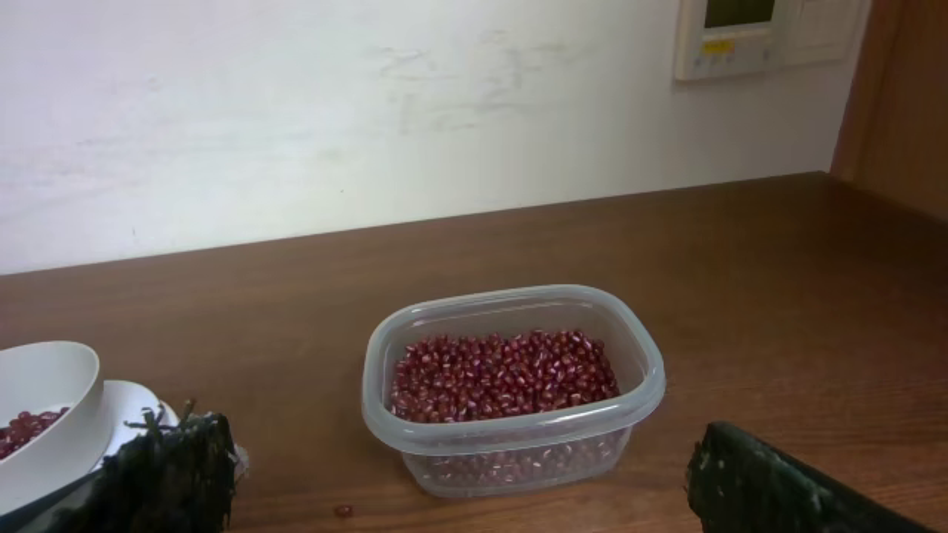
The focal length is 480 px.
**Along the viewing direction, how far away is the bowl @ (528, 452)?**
24.7 centimeters

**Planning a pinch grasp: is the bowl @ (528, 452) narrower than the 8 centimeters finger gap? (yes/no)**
No

